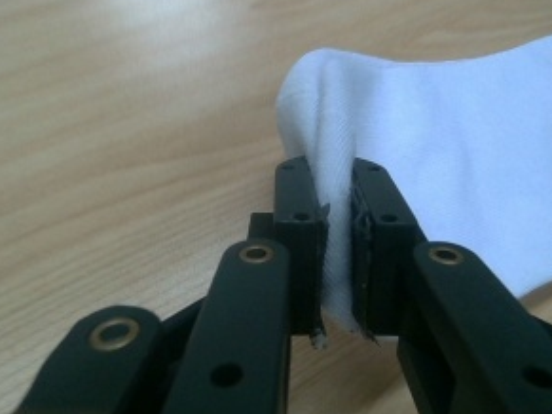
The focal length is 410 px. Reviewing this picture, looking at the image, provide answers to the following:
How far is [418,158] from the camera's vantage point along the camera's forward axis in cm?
13.3

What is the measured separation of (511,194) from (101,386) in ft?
0.42

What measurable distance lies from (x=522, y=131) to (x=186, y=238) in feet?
0.42

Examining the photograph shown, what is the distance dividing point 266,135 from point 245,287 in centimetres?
9.9

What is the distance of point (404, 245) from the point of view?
82 millimetres

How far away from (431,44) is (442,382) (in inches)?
6.27

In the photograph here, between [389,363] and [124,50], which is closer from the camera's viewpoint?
[389,363]

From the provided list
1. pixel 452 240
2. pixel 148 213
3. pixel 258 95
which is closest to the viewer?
pixel 452 240

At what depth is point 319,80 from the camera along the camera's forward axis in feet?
0.41

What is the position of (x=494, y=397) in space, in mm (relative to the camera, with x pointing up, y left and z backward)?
(-23, -26, -48)

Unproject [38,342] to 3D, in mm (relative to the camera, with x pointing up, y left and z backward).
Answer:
(-39, 69, -123)

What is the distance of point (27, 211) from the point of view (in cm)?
14.3

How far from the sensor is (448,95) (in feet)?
0.51

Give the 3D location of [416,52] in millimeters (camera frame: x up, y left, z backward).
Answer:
(69, -63, -180)

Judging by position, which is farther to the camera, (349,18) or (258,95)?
(349,18)

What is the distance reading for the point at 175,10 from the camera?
191 millimetres

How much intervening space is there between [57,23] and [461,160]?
0.587 feet

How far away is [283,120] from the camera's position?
129 mm

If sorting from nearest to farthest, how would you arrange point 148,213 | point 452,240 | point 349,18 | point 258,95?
point 452,240 → point 148,213 → point 258,95 → point 349,18

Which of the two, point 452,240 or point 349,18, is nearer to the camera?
point 452,240

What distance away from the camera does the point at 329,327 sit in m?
0.12

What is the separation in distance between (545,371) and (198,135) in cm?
13.4

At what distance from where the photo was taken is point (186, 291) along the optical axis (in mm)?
131
